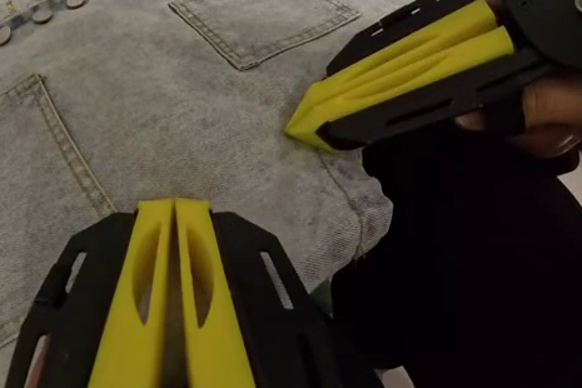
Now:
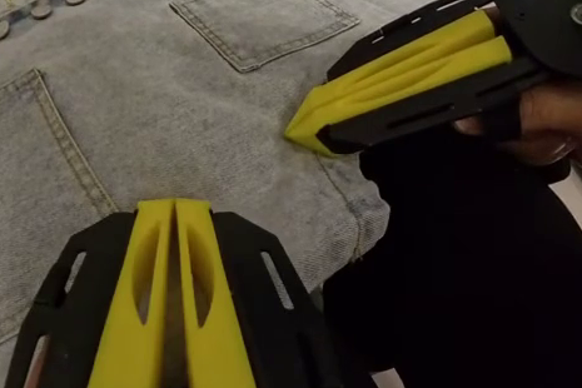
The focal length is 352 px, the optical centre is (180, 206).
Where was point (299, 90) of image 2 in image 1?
[299, 86]
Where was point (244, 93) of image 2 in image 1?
[243, 90]
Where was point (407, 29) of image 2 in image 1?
[407, 21]
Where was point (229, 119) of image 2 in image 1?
[229, 118]
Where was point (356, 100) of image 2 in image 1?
[356, 96]
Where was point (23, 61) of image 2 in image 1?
[24, 66]
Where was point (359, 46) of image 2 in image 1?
[359, 40]
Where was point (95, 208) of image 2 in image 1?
[96, 209]
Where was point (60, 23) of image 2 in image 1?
[61, 26]
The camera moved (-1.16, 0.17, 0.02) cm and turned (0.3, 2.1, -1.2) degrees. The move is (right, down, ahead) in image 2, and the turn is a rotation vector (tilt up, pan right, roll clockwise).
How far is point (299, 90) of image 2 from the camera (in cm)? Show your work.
Match in image 1: (299, 86)
Lens distortion: too large to triangulate
Depth by eye ≈ 35.9 cm
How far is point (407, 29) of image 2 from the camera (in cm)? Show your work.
Match in image 1: (407, 21)
Lens distortion: too large to triangulate
Depth by eye ≈ 26.0 cm
